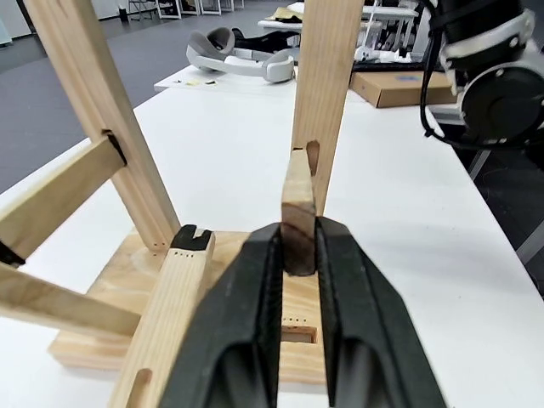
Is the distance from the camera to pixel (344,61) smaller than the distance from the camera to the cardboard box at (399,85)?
yes

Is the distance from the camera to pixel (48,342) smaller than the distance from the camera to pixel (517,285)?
yes

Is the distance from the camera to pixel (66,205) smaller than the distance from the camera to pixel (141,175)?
yes

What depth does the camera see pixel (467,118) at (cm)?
23.5cm

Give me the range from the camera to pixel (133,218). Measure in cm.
23.5cm

